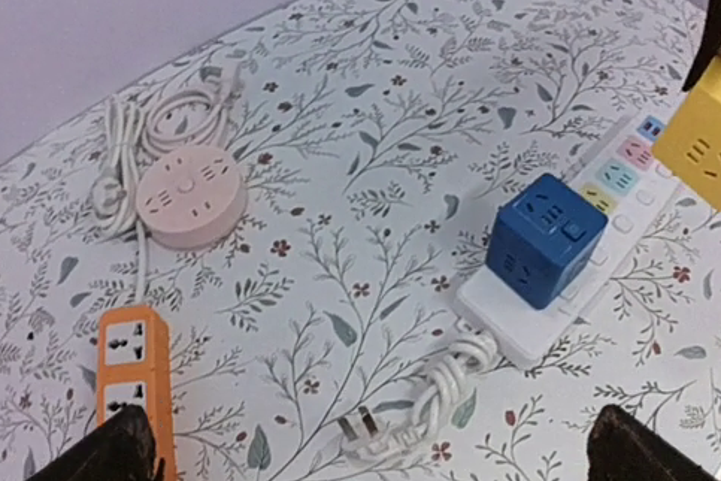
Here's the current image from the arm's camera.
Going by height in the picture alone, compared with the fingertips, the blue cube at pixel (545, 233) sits higher.
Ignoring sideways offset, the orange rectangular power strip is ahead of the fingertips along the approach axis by 201 mm.
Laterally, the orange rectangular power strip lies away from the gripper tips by 178 mm left.
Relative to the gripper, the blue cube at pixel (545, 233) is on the right.
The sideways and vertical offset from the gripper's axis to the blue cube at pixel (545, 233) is 112 mm right and 76 mm down.
